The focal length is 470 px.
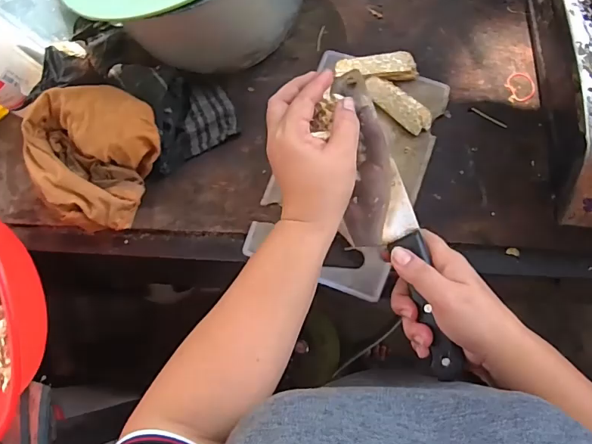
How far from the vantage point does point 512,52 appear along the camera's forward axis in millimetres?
461

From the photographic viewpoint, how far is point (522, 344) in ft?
1.00

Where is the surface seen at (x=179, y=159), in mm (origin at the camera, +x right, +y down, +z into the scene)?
(-125, -68, 487)

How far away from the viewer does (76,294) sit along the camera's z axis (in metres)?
1.21

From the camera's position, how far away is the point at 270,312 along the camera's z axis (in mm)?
336

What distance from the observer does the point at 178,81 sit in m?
0.47

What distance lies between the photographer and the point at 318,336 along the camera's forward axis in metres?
1.09

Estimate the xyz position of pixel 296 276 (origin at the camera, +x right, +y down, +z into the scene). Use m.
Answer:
(0.000, 0.041, 0.349)

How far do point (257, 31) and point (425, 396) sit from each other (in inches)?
14.59

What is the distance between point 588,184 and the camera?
13.20 inches

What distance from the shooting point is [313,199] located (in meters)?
0.35

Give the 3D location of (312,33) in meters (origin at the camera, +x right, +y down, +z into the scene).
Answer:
(0.020, -0.215, 0.502)

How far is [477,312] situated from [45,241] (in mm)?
483

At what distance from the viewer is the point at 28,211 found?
0.52m
